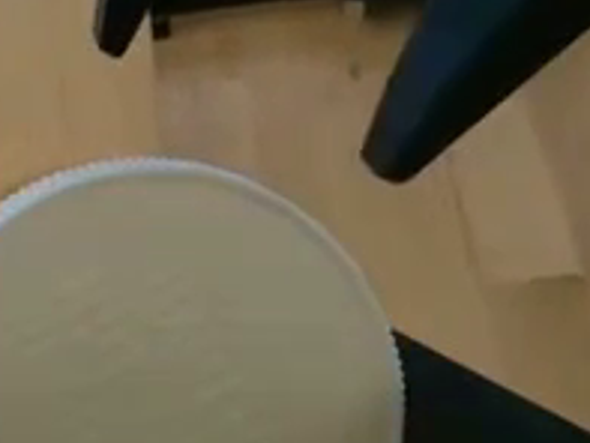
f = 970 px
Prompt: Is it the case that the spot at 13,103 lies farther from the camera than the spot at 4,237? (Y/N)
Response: Y

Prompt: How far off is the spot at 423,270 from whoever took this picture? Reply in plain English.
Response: The spot at 423,270 sits about 49.2 cm away.

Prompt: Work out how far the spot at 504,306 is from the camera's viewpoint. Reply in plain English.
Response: Somewhere near 48.5 cm.

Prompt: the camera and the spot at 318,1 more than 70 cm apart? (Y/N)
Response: N

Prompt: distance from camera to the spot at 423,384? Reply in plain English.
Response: That's 9.0 cm.

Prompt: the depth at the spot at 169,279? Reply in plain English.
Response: Around 9.6 cm.

